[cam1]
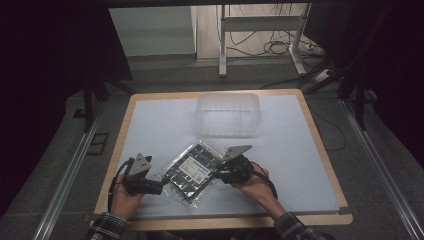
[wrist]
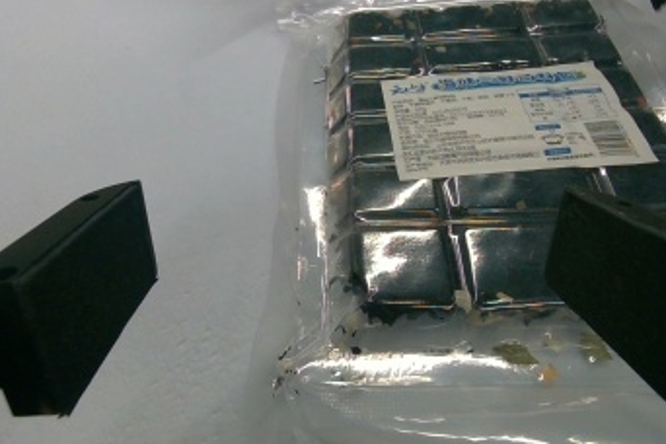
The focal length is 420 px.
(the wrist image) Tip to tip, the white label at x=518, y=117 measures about 9.2 cm.
